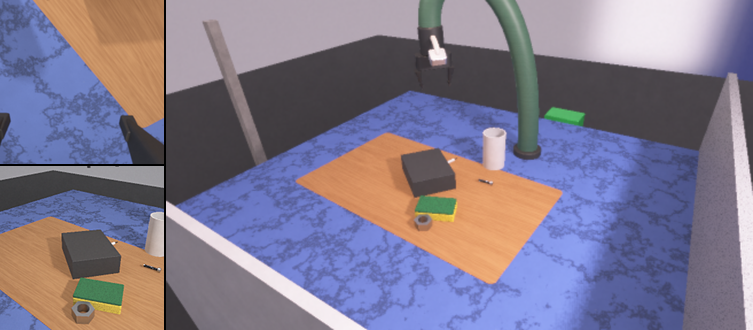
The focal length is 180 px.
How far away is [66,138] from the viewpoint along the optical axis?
41.6 cm

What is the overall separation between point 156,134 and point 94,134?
140 mm

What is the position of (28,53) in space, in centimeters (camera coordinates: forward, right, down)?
(32.4, -9.7, -5.2)

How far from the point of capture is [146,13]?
30.3 cm

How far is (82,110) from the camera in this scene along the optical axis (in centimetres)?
38.2

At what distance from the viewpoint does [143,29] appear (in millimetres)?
314

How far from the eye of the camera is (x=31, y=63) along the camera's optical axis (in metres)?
0.332

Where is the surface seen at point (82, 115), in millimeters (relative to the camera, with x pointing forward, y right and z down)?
(388, 1, 74)

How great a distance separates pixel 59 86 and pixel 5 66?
0.360ft

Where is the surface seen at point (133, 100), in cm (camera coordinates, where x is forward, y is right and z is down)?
(37.4, 10.3, 3.9)

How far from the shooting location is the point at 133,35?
0.317 metres

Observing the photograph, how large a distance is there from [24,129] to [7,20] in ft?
0.777

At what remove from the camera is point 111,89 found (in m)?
0.360

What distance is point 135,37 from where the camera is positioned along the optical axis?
31.9 centimetres

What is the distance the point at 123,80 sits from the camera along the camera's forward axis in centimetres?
35.3
